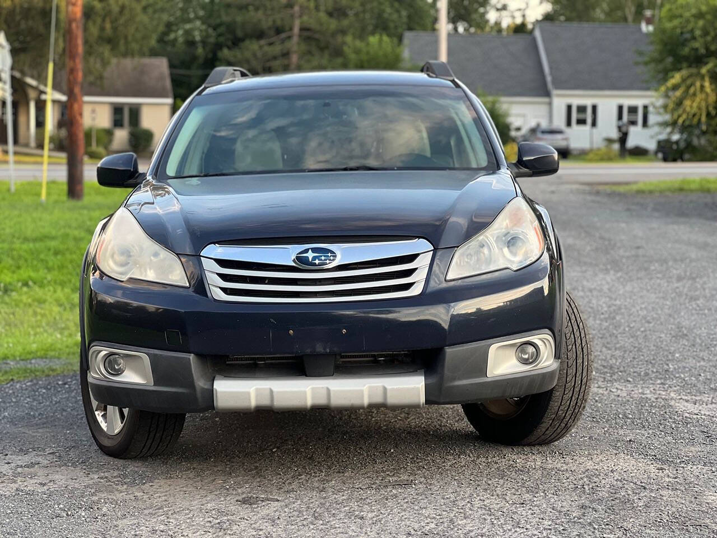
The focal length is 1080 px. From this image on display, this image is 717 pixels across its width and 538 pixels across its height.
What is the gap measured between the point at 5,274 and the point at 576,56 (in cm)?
5301

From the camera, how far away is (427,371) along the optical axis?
12.9 feet

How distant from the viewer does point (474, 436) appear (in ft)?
15.7

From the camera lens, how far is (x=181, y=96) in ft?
223

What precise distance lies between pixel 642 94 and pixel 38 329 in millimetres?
53588

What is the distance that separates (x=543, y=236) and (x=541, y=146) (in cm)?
133

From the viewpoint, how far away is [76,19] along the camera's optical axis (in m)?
18.7

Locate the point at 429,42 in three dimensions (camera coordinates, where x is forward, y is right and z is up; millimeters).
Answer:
(59031, 3901, 12345)

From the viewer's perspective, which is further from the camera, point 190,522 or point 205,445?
point 205,445

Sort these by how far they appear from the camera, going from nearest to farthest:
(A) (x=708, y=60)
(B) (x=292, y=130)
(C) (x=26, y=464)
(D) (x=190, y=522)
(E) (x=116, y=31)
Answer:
(D) (x=190, y=522), (C) (x=26, y=464), (B) (x=292, y=130), (A) (x=708, y=60), (E) (x=116, y=31)

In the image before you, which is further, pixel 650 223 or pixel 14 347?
pixel 650 223

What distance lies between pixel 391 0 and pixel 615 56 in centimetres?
1589

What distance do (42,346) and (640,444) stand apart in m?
4.32

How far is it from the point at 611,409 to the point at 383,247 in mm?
1897

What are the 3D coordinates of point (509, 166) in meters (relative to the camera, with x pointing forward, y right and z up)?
(5.27, 0.74, 0.50)

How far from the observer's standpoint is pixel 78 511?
382 centimetres

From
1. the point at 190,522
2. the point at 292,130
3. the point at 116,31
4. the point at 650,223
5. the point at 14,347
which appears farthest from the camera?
the point at 116,31

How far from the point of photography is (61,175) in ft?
92.9

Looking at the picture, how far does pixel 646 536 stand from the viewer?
11.4 feet

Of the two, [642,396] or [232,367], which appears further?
[642,396]

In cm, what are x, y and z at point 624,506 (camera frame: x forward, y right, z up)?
(377, 93, -83)

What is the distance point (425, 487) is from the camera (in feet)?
13.3

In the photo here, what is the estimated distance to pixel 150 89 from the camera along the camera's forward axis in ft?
185
